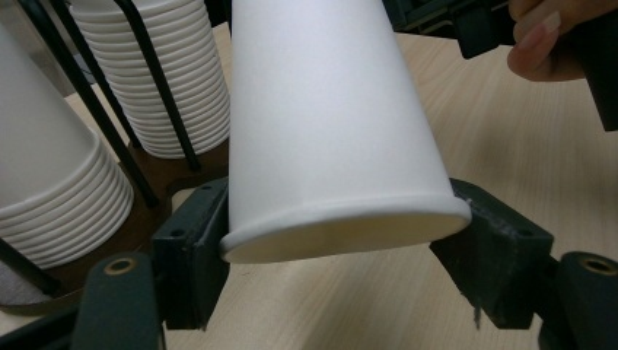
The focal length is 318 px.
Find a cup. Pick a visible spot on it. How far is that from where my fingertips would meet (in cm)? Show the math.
Where the fingertips would meet: pixel (336, 196), depth ≈ 11.4 cm
Cup: pixel (328, 110), depth ≈ 6.3 cm
Ahead = object depth − fingertip depth = 6.3 − 11.4 = -5.1 cm
Right of the fingertips ≈ -0.6 cm
Down from the fingertips ≈ -2.0 cm
Total distance = √(ahead² + right² + down²) = √((-5.1)² + (-0.6)² + (-2.0)²) = 5.5 cm
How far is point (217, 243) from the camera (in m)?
0.074
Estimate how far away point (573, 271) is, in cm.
5.7
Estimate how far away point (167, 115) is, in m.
0.201
